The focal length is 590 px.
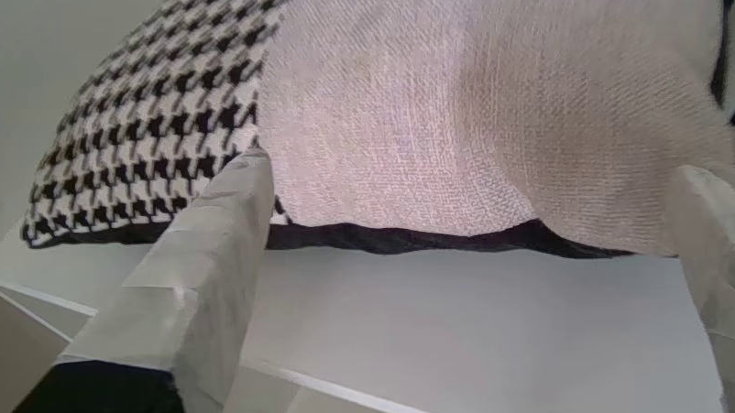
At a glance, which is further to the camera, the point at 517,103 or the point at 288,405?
the point at 288,405

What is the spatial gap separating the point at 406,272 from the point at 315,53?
0.117m

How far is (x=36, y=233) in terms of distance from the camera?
400mm

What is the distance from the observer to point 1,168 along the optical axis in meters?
0.546

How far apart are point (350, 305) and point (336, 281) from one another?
0.019 m

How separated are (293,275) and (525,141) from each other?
0.188 metres

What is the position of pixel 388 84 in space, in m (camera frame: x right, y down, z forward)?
(0.008, -0.044, 0.211)

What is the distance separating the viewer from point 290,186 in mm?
250

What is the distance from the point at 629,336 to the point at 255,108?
0.181 m

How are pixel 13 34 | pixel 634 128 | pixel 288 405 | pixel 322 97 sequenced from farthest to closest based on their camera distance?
pixel 288 405, pixel 13 34, pixel 322 97, pixel 634 128

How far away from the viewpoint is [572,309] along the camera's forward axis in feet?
0.791

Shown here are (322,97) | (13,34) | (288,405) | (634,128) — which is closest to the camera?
(634,128)

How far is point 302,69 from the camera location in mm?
242

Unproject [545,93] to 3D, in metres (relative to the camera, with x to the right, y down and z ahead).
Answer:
(0.056, -0.035, 0.180)

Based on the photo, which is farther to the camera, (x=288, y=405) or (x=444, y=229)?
(x=288, y=405)

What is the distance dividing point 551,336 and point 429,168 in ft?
0.307

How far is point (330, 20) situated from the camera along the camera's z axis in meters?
0.246

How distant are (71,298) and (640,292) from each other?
0.376 meters

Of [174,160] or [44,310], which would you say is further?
[44,310]

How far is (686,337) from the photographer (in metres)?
0.210

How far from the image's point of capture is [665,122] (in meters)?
0.165

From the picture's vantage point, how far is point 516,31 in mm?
194

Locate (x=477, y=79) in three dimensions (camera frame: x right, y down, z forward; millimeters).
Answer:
(36, -42, 191)
